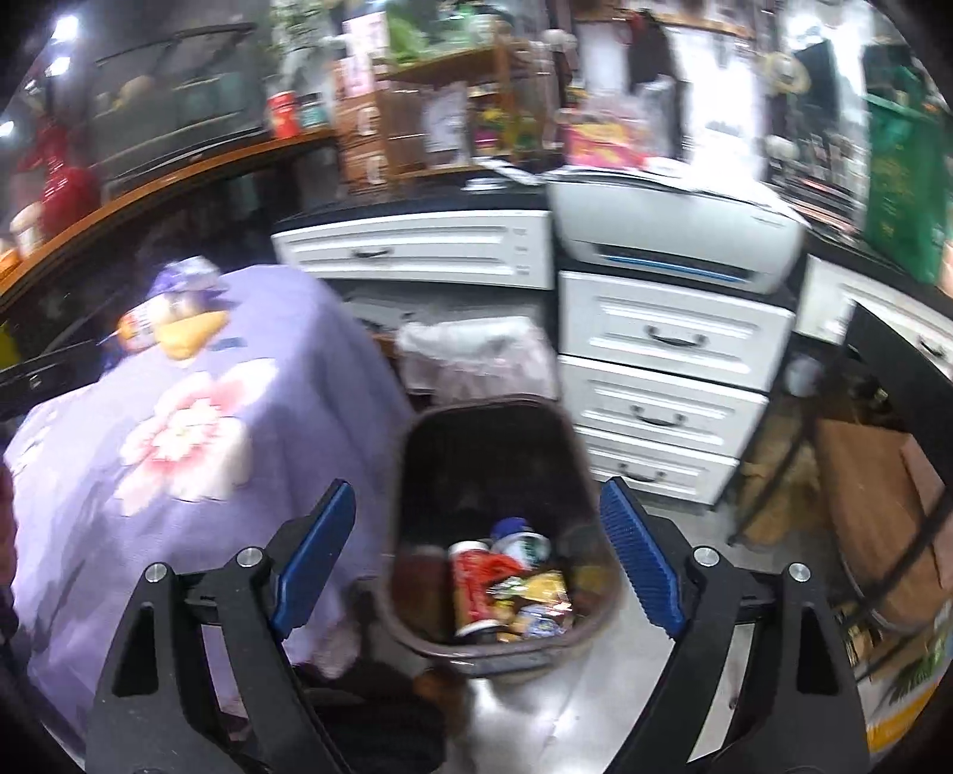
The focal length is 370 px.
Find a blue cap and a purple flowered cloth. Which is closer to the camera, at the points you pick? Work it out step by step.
Blue cap: at (511, 525), depth ≈ 56.3 cm
Purple flowered cloth: at (183, 466), depth ≈ 17.1 cm
Compare the depths: 17.1 < 56.3
Closer: purple flowered cloth
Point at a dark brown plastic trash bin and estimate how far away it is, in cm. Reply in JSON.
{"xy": [477, 463], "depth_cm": 49.8}
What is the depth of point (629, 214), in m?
0.46
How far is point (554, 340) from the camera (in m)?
0.71
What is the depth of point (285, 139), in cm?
79.4
